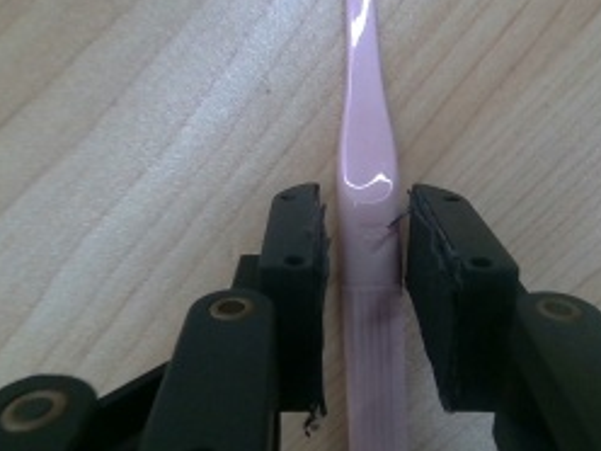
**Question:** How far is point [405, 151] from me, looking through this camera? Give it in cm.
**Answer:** about 11.1 centimeters

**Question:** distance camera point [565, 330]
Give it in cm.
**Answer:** about 6.7 centimeters

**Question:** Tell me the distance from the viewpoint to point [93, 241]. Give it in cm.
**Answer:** about 11.5 centimeters

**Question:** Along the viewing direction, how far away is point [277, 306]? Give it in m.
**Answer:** about 0.077 meters

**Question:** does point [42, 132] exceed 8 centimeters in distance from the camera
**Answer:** yep

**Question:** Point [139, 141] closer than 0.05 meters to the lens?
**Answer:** nope

